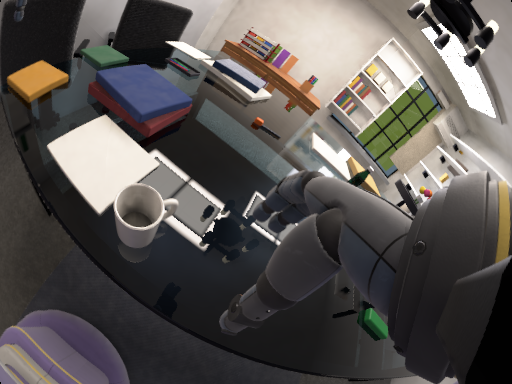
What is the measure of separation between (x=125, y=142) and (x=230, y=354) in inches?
43.56

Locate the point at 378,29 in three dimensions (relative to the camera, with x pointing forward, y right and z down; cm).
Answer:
(207.0, 221.7, -294.1)

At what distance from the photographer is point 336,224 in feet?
0.217

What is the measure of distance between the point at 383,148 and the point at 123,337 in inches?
192.90

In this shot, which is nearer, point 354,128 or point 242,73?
point 242,73

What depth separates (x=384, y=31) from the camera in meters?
2.044

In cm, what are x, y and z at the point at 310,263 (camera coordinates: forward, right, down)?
(6.7, 2.1, 2.7)

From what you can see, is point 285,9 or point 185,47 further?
point 285,9

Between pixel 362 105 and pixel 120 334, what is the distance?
4.131 m

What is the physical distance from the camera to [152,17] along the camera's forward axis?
718 mm

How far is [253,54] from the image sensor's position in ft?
6.312

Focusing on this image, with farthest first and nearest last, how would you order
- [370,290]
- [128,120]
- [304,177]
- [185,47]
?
[185,47] → [128,120] → [304,177] → [370,290]

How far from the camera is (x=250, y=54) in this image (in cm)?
180.0

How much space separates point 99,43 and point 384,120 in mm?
4617

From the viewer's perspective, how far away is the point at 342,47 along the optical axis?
2.552 metres

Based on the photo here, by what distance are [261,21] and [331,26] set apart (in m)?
1.324

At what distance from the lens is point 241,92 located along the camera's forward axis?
0.904m

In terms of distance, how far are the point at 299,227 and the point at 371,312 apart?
2.186ft

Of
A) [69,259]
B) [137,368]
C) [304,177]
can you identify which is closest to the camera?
[304,177]

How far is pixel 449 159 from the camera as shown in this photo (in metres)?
2.113

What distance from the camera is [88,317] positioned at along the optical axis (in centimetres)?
50.5

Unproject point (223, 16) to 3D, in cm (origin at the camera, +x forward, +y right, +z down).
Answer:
(263.8, -64.2, -346.9)

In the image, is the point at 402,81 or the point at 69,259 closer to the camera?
the point at 69,259
